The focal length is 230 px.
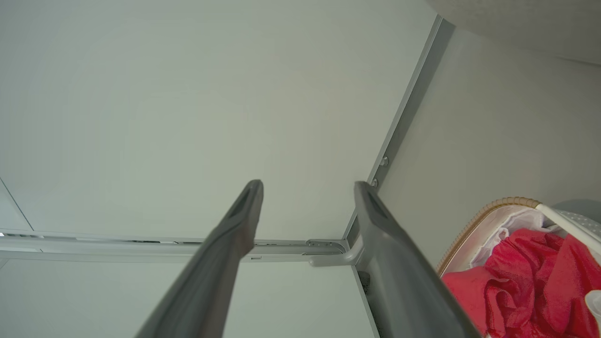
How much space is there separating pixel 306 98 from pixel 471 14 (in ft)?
1.448

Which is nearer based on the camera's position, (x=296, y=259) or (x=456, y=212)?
(x=456, y=212)

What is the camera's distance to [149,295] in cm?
67.0

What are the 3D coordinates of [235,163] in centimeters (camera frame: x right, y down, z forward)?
(-21.1, -0.8, 72.9)

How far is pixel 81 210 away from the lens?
2.280 feet

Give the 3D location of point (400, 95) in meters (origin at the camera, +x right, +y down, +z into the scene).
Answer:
(0.302, -0.215, 0.692)

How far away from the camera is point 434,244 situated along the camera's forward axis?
61.8 centimetres

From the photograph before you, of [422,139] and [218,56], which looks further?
[422,139]

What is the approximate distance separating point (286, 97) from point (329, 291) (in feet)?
2.159

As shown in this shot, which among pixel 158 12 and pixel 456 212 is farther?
pixel 456 212

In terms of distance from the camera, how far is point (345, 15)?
0.561m

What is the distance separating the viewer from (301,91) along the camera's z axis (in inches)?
25.46

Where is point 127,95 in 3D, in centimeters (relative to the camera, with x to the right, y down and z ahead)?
(-42.6, -17.4, 54.8)

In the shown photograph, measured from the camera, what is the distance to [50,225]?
0.701 meters

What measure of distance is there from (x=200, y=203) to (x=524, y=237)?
803 millimetres

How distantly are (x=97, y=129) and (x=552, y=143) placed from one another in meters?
0.986

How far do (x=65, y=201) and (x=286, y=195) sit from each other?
0.693 m

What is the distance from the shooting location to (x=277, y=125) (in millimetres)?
689

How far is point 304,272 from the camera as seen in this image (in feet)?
2.715

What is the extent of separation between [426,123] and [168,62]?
0.723 meters

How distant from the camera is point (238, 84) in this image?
60.7 centimetres
